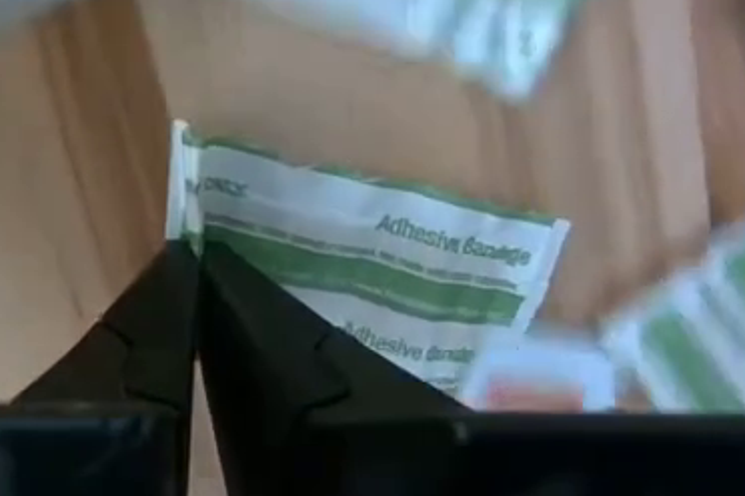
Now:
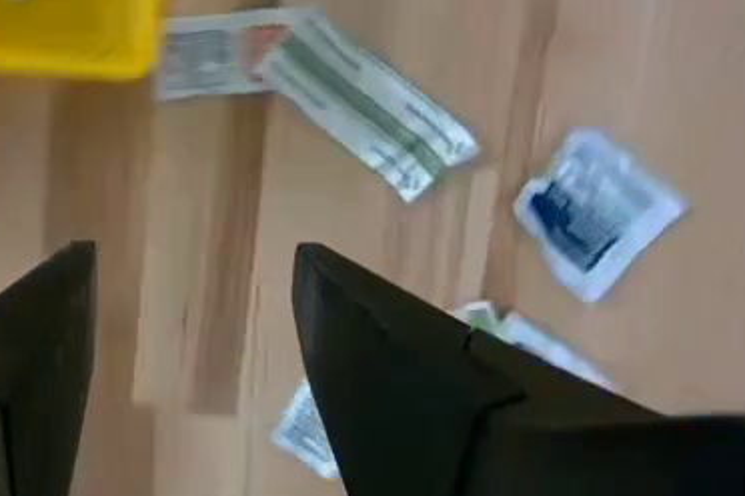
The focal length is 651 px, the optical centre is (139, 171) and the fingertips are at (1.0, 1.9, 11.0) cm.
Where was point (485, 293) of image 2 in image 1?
[713, 198]
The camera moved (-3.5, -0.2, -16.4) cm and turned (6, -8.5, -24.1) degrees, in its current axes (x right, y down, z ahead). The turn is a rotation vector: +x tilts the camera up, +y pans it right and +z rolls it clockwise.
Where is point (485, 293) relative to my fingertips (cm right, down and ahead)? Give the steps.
Same point in image 1: (713, 198)
Lens distortion: small
Without the rotation = (713, 198) rotated by (-6, 8.5, 24.1) degrees = (840, 577)
Disparity in x = 840 − 485 = 355 px
Pixels from centre = 840 − 139 = 701 px
Depth = (focal length × move right − pixels from centre × move ahead) ÷ disparity = (651 × (-3.5) − 701 × (-16.4)) ÷ 355 = (-2278.5 − (-11496.4)) ÷ 355 = 9217.9 ÷ 355 = 26.0 cm
Right of the camera ≈ 14.0 cm
Down from the camera ≈ 4.9 cm
From the fingertips = (right, down, depth) − fingertips = (14.0, 4.9, 26.0) − (1.0, 1.9, 11.0) = (13.0, 3.0, 15.0) cm
Between the fingers? no
